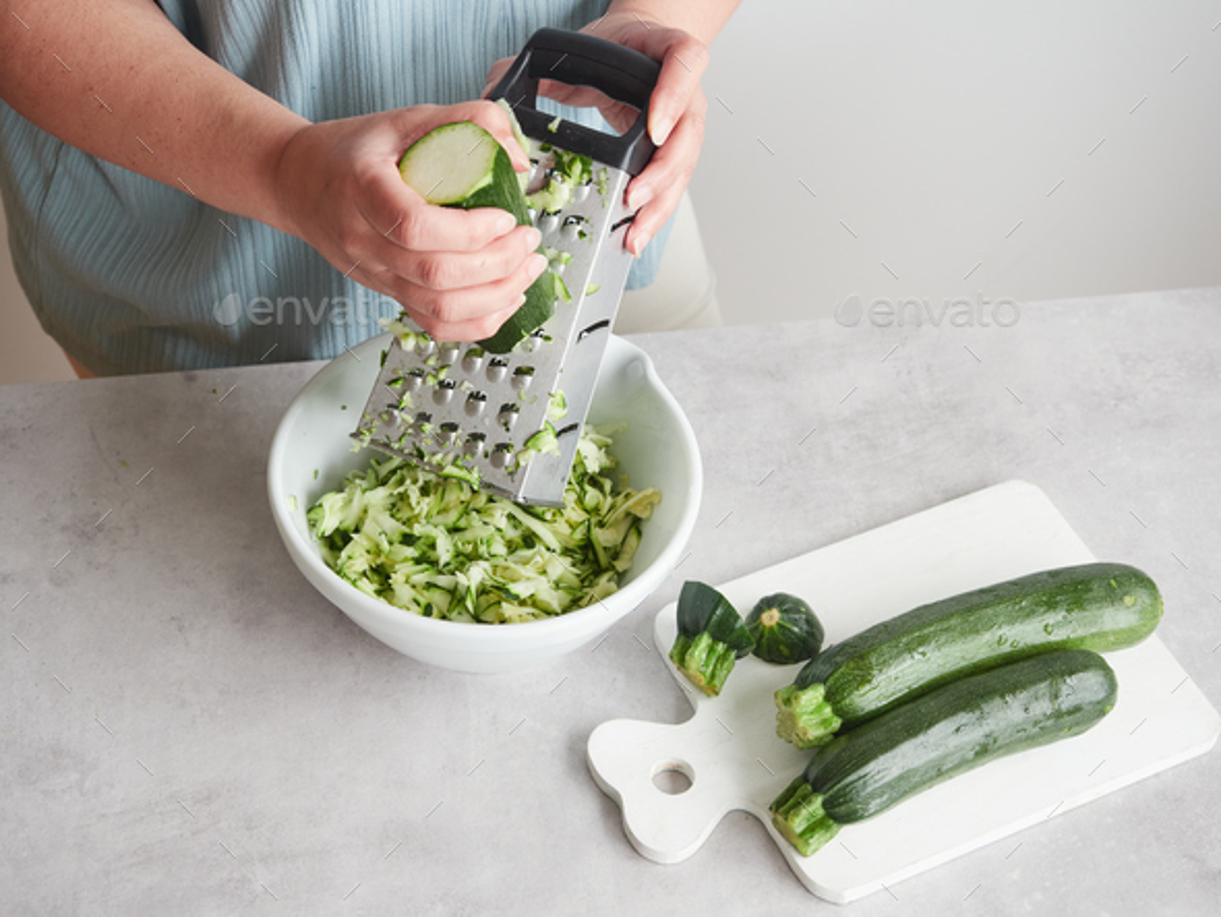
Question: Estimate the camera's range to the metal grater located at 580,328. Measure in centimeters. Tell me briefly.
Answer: Around 79cm.

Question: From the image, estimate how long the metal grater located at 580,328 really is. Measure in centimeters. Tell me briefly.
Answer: About 23cm.

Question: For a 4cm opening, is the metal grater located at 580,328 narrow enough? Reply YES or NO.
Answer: NO

